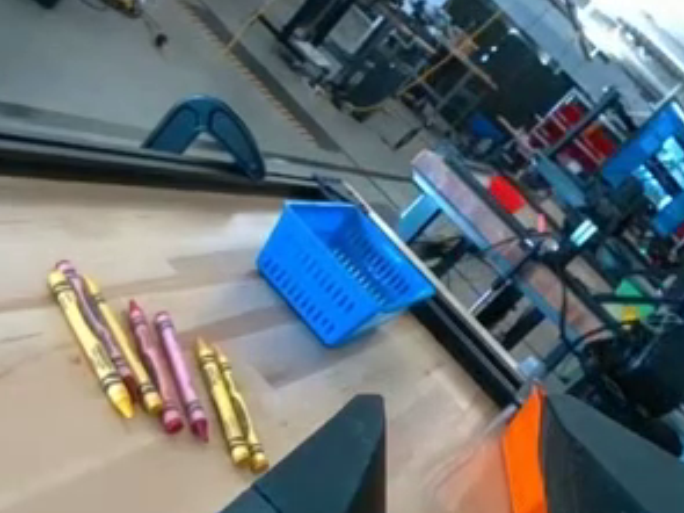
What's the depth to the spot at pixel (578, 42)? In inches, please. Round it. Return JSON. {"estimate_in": 169}
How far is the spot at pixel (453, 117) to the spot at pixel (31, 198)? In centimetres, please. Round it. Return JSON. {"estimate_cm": 431}
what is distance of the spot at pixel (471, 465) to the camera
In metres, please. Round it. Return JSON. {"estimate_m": 0.59}
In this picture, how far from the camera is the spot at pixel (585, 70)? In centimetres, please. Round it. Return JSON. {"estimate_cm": 429}
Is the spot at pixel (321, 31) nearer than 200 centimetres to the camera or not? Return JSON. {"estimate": false}
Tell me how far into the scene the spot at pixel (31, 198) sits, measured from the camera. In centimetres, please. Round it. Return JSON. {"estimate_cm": 44}
